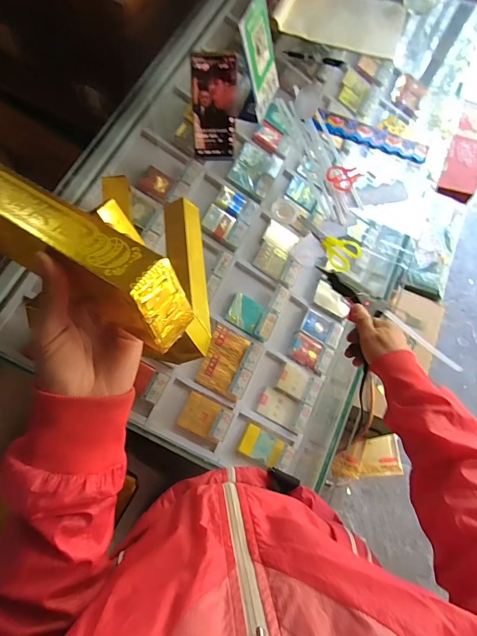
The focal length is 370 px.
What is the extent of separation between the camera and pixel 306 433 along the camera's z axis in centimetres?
71.9

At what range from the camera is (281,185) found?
2.743 ft

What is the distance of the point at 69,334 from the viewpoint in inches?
10.13

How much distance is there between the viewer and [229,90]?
0.618 metres

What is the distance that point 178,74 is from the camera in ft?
2.569

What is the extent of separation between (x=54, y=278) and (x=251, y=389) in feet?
1.684

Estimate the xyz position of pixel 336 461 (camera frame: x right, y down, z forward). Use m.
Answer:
(0.242, 0.363, 0.924)

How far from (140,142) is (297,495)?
0.690m

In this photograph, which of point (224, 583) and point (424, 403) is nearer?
point (224, 583)

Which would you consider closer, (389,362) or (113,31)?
(389,362)

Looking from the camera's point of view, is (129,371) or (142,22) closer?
(129,371)

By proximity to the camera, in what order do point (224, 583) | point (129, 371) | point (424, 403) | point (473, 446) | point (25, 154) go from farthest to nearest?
point (25, 154) > point (424, 403) > point (473, 446) > point (129, 371) > point (224, 583)

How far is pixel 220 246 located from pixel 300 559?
584mm

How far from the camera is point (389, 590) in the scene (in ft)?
0.683

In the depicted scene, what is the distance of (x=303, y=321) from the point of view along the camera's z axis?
0.772 m

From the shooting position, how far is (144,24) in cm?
99.1

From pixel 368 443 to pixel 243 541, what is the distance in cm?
75.5

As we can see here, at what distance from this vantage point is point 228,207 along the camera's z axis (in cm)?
76.1

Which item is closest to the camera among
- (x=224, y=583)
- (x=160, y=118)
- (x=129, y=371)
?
(x=224, y=583)

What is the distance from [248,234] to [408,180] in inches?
17.69

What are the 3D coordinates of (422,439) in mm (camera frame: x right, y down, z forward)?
(194, 129, 398)

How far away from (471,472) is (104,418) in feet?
1.161

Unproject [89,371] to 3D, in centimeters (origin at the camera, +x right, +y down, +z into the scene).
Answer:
(-11.3, 4.1, 27.0)
